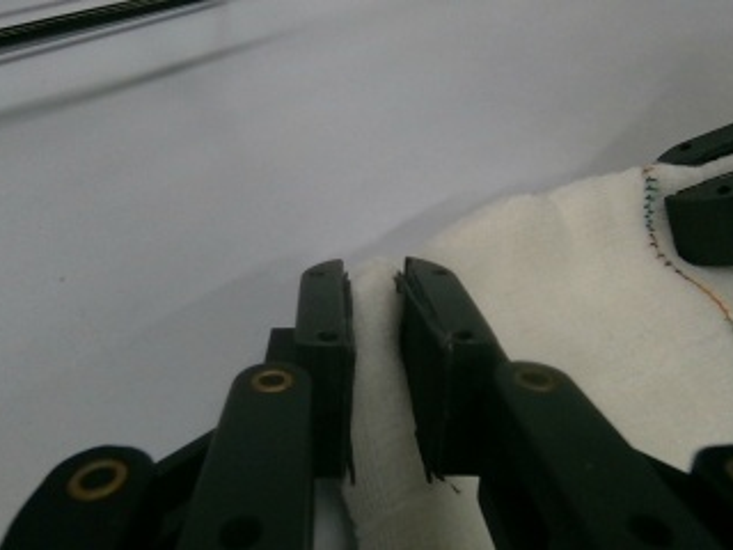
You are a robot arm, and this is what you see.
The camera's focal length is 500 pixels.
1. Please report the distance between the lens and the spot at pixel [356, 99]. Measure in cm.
Maybe 15.6 cm.
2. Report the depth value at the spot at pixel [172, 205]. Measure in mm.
It's 122 mm away.
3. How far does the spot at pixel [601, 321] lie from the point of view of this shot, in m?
The spot at pixel [601, 321] sits about 0.104 m away.
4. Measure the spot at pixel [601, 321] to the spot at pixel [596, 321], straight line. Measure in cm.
I get 0.1 cm.
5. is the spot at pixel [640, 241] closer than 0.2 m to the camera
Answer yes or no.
Yes.
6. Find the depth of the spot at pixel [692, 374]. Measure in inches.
4.0 in.
